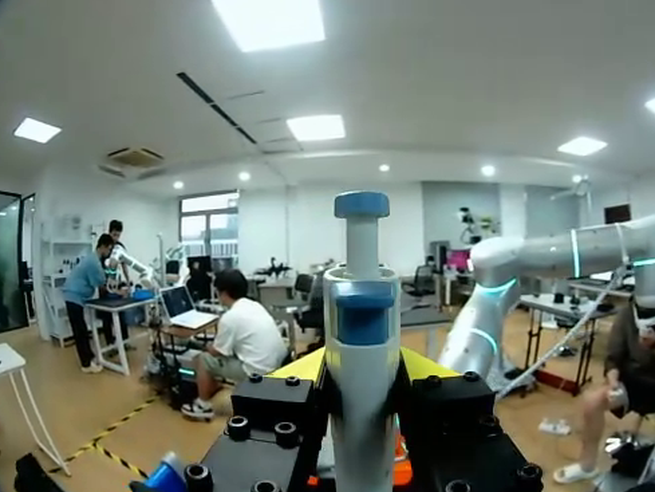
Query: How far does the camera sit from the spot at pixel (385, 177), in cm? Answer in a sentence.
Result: It's 516 centimetres away.
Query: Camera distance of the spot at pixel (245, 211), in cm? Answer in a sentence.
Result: The camera is 543 centimetres from the spot at pixel (245, 211).
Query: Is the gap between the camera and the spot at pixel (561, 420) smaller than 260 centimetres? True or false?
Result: True.
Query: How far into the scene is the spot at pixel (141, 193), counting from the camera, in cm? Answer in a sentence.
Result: The depth is 482 centimetres.
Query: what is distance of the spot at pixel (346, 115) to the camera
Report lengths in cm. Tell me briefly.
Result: Estimated at 284 centimetres.
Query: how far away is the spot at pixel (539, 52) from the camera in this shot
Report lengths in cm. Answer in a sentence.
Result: It's about 129 centimetres away.
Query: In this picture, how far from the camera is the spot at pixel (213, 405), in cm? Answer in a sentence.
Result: The spot at pixel (213, 405) sits about 197 centimetres away.
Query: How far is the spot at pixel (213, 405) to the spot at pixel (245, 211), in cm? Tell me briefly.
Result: Around 404 centimetres.
